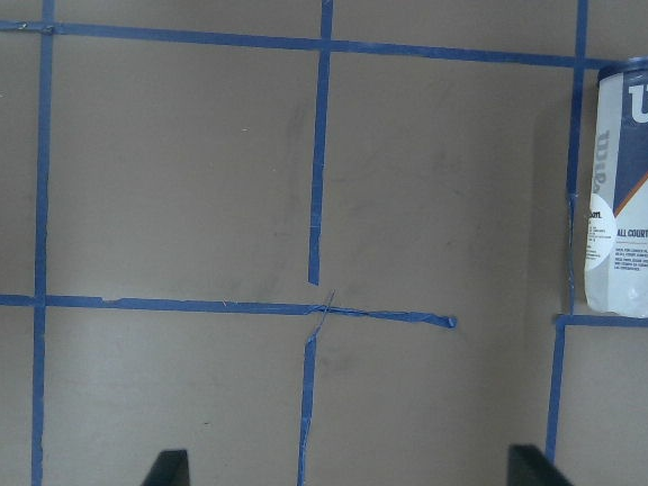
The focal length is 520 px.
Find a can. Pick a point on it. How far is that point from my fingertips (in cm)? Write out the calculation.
Where the fingertips would meet: pixel (344, 458), depth ≈ 16.0 cm
Can: pixel (624, 241), depth ≈ 43.6 cm
Ahead = object depth − fingertip depth = 43.6 − 16.0 = 27.6 cm
Right of the fingertips ≈ 25.4 cm
Down from the fingertips ≈ -8.2 cm
Straight-line distance = √(ahead² + right² + down²) = √(27.6² + 25.4² + (-8.2)²) = 38.4 cm
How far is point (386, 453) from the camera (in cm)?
49.9
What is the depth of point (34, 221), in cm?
46.5
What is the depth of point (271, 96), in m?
0.470
